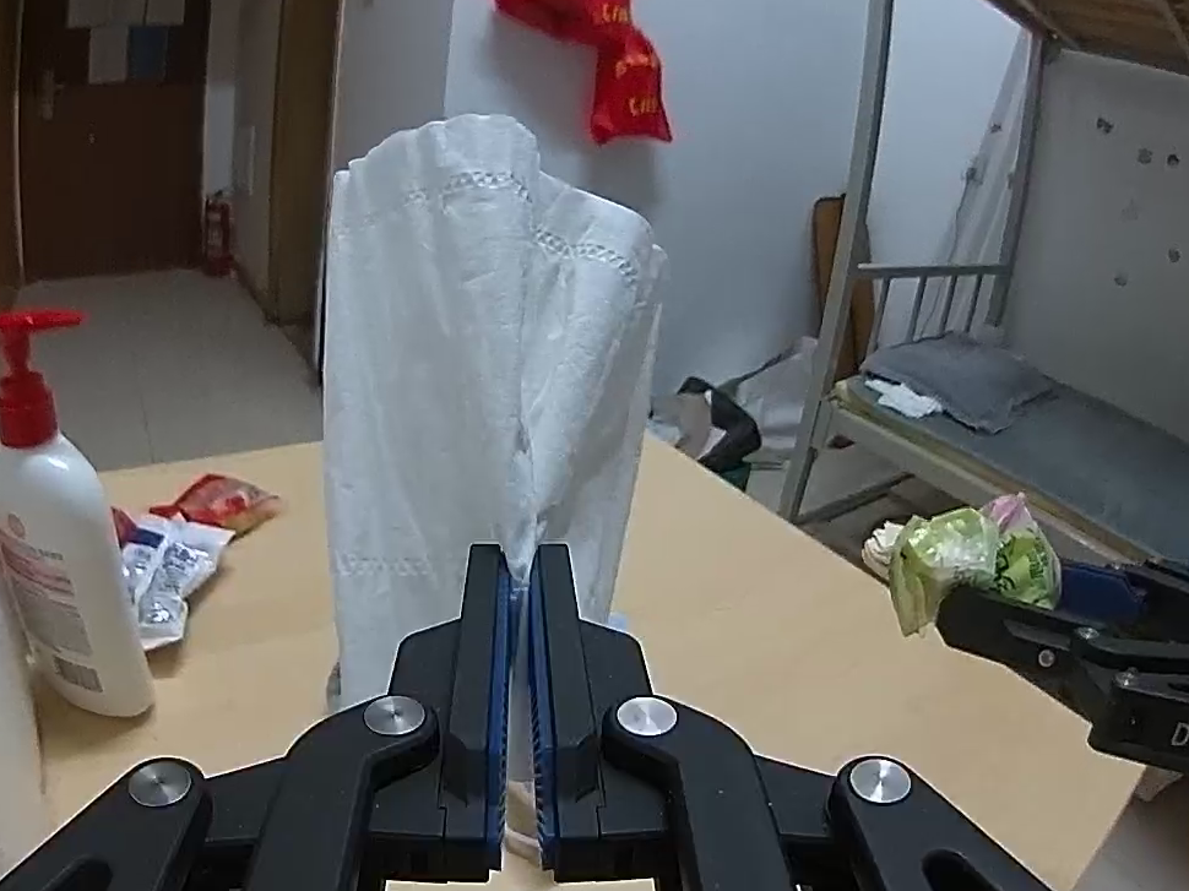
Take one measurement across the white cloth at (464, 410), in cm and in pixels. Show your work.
Actual size ≈ 6.4 cm
Endpoints: (325, 408), (646, 414)
Size in pixels = sqrt((646 - 325)^2 + (414 - 408)^2) = 321 px
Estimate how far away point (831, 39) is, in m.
2.123
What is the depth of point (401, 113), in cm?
181.0
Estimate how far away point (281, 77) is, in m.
2.789
